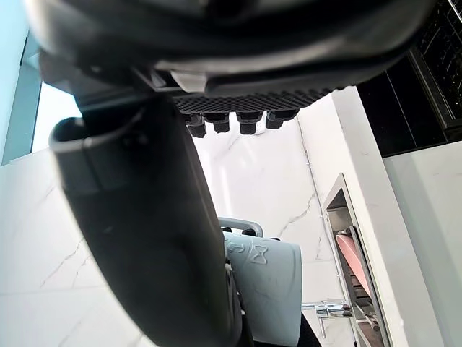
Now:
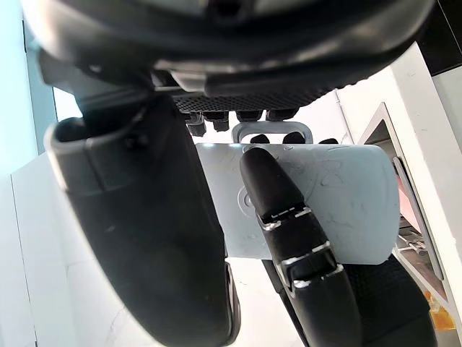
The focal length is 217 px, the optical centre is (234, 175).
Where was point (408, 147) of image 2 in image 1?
[361, 218]
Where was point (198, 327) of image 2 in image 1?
moved
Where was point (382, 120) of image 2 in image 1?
[341, 189]
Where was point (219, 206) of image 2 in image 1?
hidden
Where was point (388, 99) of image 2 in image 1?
[345, 171]
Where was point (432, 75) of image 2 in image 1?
[383, 157]
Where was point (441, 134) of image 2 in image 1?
[389, 211]
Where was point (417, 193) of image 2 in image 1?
[370, 265]
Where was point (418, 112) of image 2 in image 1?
[369, 187]
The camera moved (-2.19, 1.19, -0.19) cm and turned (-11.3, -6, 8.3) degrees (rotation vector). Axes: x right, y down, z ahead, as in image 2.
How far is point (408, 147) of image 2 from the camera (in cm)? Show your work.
In image 1: (361, 218)
Lens distortion: small
Without the rotation = (361, 218) rotated by (11.3, 6, -8.3) degrees = (394, 155)
Disparity in x = 394 − 408 = -14 px
Pixels from centre = 394 − 234 = 160 px
Depth = (focal length × move right − pixels from centre × move ahead) ÷ disparity = (217 × (-2.19) − 160 × (-0.19)) ÷ (-14) = (-475.23 − (-30.4)) ÷ (-14) = -444.83 ÷ (-14) = 31.8 cm
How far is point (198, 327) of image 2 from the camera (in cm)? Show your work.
In image 1: it moved, so can't triangulate
Depth by eye ≈ 6.5 cm
